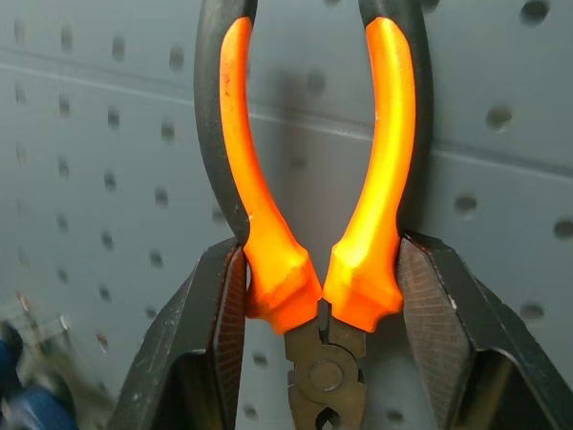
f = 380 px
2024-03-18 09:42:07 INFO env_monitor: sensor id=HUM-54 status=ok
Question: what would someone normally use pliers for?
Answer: gripping, bending or cutting wire

Question: How much distance separates the camera from the handles located at [271, 269]?
Answer: 3.5 inches.

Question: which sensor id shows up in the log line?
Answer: HUM-54

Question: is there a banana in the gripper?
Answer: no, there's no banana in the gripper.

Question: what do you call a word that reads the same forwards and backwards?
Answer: it's called a palindrome.

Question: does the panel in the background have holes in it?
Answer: yes, it's dotted with rows of small holes.

